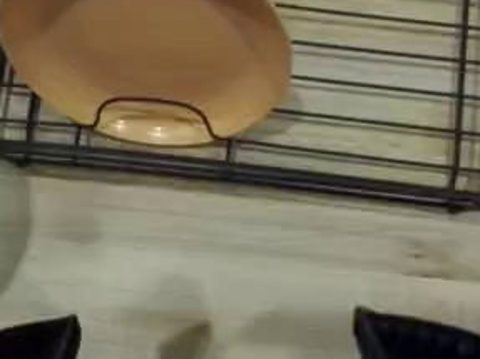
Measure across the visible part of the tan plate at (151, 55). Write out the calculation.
Real span: about 17.6 cm
Edge pixels: (12, 62), (290, 62)
Span in pixels = 290 - 12 = 278 px
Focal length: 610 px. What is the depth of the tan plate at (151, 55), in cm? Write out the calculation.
Depth = focal length * real span / span in pixels = 610 * 17.6 / 278 = 38.6 cm
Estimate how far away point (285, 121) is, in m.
0.464
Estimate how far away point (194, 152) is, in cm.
46.0
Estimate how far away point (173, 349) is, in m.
0.440
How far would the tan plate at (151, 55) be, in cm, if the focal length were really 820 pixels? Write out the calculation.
Depth = focal length * real span / span in pixels = 820 * 17.6 / 278 = 51.9 cm
